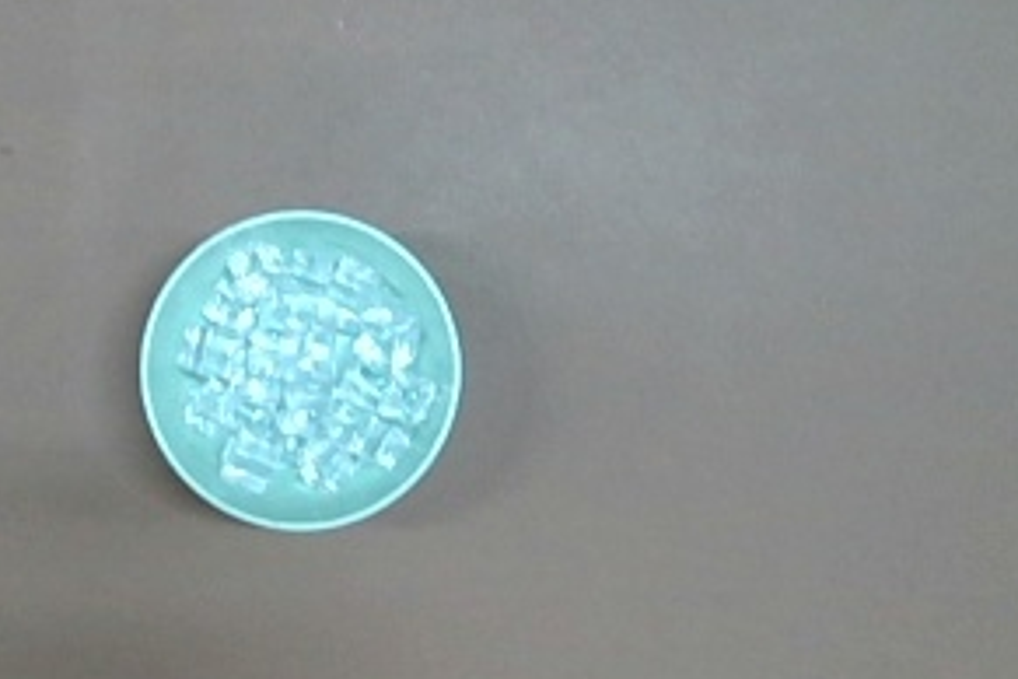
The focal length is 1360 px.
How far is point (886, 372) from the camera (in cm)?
62.2
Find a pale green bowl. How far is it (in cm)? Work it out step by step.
Position in the image: (288, 505)
Opposite edges: (141, 371), (460, 371)
Size in pixels = 460 − 141 = 319 px
Real size ≈ 13.7 cm
Depth = focal length × real size ÷ size in pixels = 1360 × 13.7 ÷ 319 = 58.4 cm
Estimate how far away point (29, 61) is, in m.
0.61
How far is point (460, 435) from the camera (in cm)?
62.5
